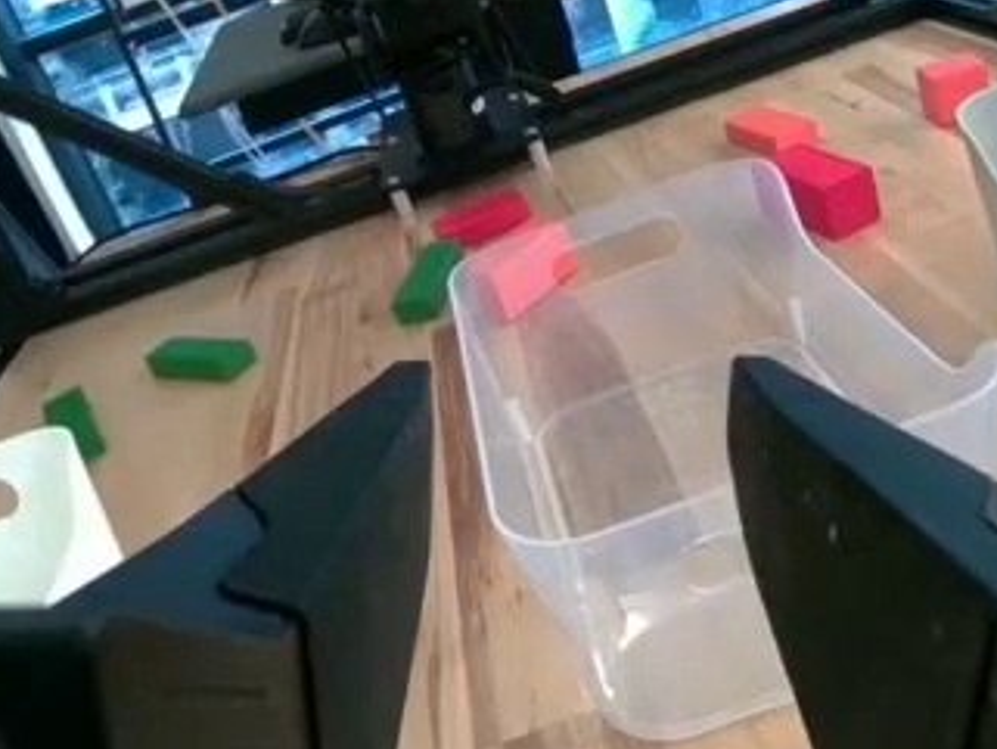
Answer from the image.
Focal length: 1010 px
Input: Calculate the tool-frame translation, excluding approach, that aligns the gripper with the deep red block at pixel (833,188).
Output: Right: 6.0 in, down: 3.9 in.
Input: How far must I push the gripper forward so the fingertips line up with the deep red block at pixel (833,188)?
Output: 14.6 in.
